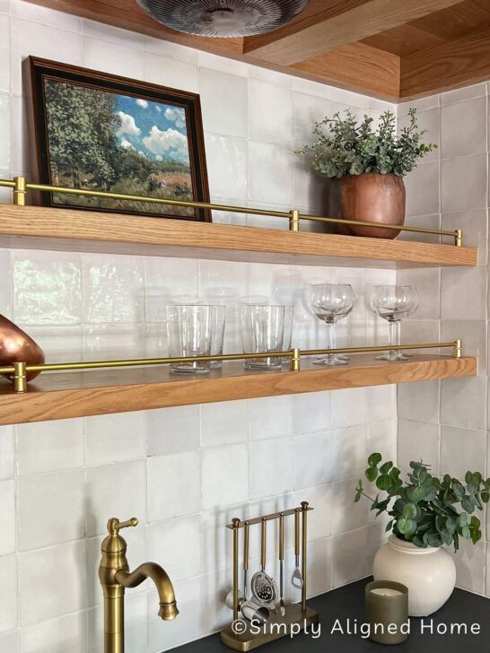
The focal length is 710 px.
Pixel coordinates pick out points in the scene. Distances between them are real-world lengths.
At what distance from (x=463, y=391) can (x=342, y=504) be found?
15.4 inches

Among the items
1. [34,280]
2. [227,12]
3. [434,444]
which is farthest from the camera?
[434,444]

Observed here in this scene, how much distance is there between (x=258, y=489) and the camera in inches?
59.9

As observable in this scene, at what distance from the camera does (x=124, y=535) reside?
1315 millimetres

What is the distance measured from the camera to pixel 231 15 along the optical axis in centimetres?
103

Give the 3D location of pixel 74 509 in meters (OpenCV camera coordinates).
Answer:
(-0.30, 0.32, 1.25)

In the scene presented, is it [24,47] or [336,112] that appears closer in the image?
[24,47]

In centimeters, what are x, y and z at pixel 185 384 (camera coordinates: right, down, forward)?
(-9, 9, 110)

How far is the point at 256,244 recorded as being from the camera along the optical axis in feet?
3.97

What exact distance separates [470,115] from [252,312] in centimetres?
75

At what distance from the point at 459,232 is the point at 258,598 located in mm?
917

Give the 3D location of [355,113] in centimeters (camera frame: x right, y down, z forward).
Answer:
(27, -51, 170)

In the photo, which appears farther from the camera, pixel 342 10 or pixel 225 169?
pixel 225 169

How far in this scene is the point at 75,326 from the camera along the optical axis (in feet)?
4.08

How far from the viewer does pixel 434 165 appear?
1.71 m

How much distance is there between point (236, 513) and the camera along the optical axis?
148 cm

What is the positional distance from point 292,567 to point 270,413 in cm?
36

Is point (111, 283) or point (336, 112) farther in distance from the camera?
point (336, 112)

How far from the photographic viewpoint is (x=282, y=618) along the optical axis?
1.46m

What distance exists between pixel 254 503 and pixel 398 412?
500 mm

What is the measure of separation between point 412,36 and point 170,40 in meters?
0.58

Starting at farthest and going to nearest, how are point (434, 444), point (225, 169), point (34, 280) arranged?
point (434, 444), point (225, 169), point (34, 280)

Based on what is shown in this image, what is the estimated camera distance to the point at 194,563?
4.64 ft
